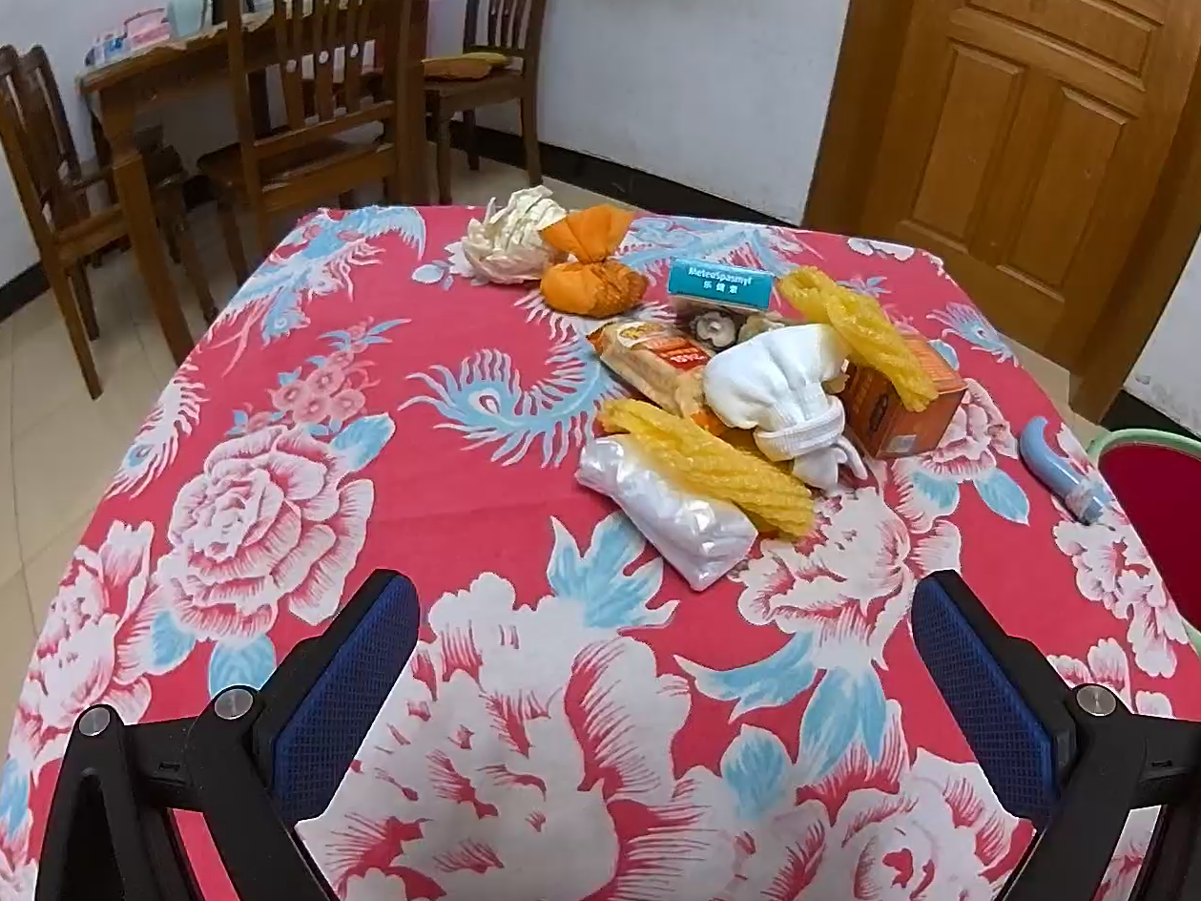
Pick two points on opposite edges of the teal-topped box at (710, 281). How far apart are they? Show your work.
Actual size ≈ 5.0 cm
Endpoints: (668, 274), (771, 293)
Size in the image = √((771 - 668)² + (293 - 274)²) = 105 px
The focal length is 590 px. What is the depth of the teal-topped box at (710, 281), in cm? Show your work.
Depth = focal length × actual size / size in the image = 590 × 5.0 / 105 = 28.1 cm
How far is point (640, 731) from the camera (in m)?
0.175
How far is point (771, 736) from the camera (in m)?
0.177
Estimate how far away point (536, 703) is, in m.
0.177
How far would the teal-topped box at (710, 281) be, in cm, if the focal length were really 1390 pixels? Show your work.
Depth = focal length × actual size / size in the image = 1390 × 5.0 / 105 = 66.2 cm
